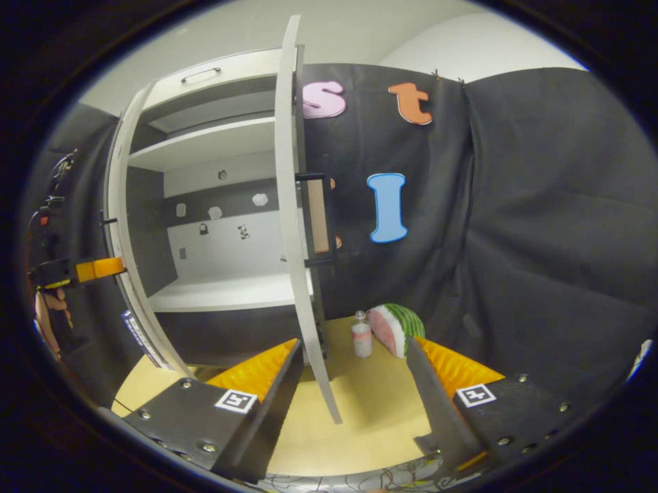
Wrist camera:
Out of the bottle seen at column 361, row 336 and the spot at pixel column 310, row 413, which is closer in? Answer: The spot at pixel column 310, row 413.
Could you estimate how far the spot at pixel column 277, row 246 is from the camera? Answer: 0.69 meters.
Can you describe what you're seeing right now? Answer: I see a white and grey cabinet with its door open, next to a small bottle and a watermelon piece on a pale wooden surface, with letters on a black cloth behind and my gripper fingers in front.
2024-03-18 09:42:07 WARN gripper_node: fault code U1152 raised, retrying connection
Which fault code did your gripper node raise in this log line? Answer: The gripper node raised fault code U1152.
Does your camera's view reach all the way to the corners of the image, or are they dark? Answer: The corners are dark, with the scene showing inside a rounded fisheye view.
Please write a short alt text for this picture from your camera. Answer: Fisheye view of a gripper in front of an open cabinet, with a bottle and a watermelon piece beside it.
